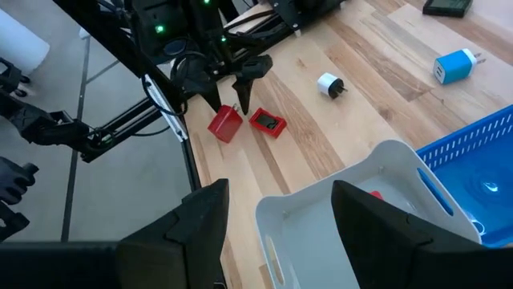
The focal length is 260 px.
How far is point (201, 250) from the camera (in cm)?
7.0
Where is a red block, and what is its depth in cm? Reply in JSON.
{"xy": [226, 124], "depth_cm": 47.8}
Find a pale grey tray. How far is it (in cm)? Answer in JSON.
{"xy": [385, 160], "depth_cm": 33.5}
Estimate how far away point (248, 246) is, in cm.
38.5
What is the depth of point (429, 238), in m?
0.060
